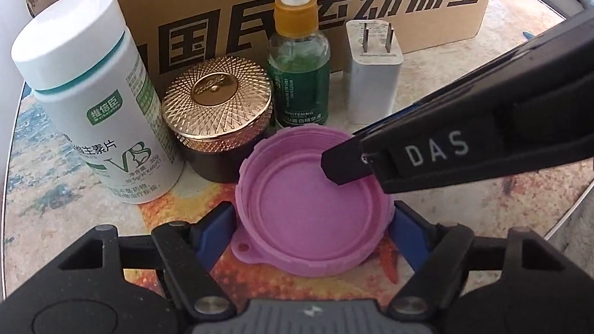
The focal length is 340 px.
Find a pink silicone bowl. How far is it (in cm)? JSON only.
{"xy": [305, 225], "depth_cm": 13.9}
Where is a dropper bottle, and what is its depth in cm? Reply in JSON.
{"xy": [300, 53], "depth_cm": 16.1}
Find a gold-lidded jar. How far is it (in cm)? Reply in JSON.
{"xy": [217, 107], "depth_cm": 15.6}
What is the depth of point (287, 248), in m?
0.132
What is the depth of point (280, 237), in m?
0.136
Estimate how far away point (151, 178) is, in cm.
16.1
